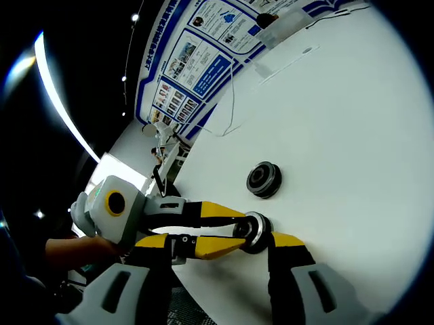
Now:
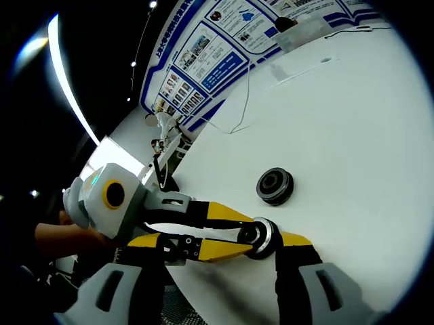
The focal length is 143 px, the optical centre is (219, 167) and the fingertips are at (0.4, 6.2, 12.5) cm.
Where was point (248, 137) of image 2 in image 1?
[238, 137]
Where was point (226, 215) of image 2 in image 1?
[218, 212]
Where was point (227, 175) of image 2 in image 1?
[221, 175]
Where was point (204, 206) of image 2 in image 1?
[197, 206]
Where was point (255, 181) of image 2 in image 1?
[246, 178]
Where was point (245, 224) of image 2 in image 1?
[238, 219]
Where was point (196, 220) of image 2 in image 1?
[191, 220]
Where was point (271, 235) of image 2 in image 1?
[263, 228]
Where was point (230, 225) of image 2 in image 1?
[224, 221]
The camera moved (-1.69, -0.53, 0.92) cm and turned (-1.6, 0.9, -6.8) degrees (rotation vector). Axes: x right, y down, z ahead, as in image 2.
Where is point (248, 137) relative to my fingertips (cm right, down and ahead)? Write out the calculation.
Match in image 1: (238, 137)
Lens distortion: small
Corrected for the turn = (238, 137) rotated by (1.6, -0.9, 6.8) degrees = (239, 135)
Disparity in x = 239 − 248 = -9 px, too small to triangulate
Estimated depth ≈ 31.2 cm
Right of the camera ≈ 6.5 cm
Down from the camera ≈ -6.9 cm
Offset = (right, down, depth) − fingertips = (6.5, -6.9, 31.2) − (0.4, 6.2, 12.5) = (6.1, -13.1, 18.7) cm
Would closing now pinch that exact spot? no
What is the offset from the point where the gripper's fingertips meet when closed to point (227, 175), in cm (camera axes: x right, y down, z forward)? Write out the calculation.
Match in image 1: (221, 175)
Lens distortion: small
Corrected for the turn = (221, 175) rotated by (1.6, -0.9, 6.8) degrees = (218, 171)
Disparity in x = 218 − 227 = -9 px, too small to triangulate
Estimated depth ≈ 27.7 cm
Right of the camera ≈ 1.5 cm
Down from the camera ≈ 1.4 cm
Offset = (right, down, depth) − fingertips = (1.5, 1.4, 27.7) − (0.4, 6.2, 12.5) = (1.1, -4.8, 15.2) cm
Would closing now pinch that exact spot? no
